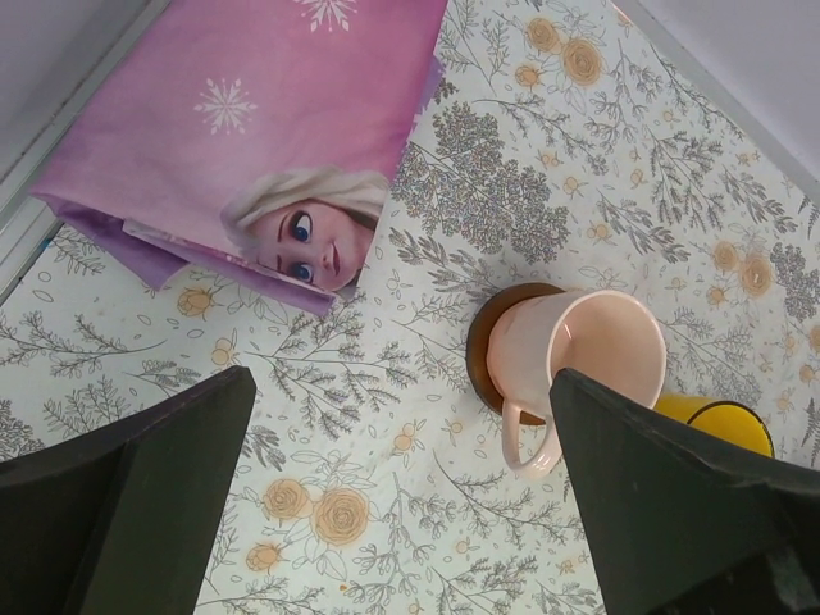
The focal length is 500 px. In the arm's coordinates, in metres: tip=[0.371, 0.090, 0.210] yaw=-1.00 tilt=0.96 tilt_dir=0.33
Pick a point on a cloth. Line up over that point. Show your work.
Cloth: pixel (244, 141)
Spot straight below the gripper: (311, 354)
Offset right in the picture ≈ -0.046 m
Offset up in the picture ≈ 0.130 m
Picture right, in the arm's axes = (cos(yaw), sin(yaw)) = (cos(-1.00), sin(-1.00)) = (0.540, -0.841)
Picture up, in the arm's axes = (-sin(yaw), cos(yaw)) = (0.841, 0.540)
Move = offset right * picture right + offset up * picture up = -0.046 * (0.540, -0.841) + 0.130 * (0.841, 0.540) = (0.084, 0.109) m
Target = tip + move = (0.371, 0.090) + (0.084, 0.109) = (0.455, 0.199) m
Length of the move = sqrt(0.084^2 + 0.109^2) = 0.138 m
Lined up before the move (within 0.02 m)? 0.138 >= 0.02, so no
